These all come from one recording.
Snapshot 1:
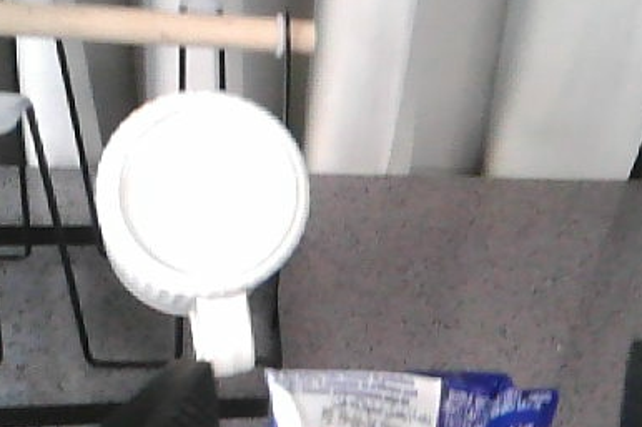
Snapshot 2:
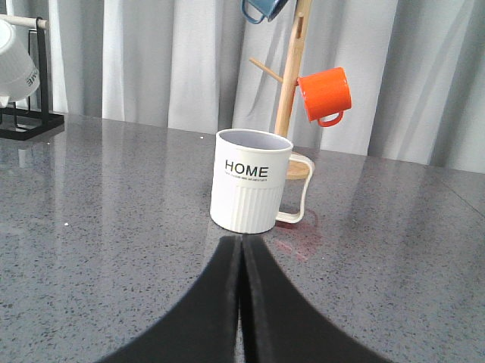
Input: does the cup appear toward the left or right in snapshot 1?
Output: left
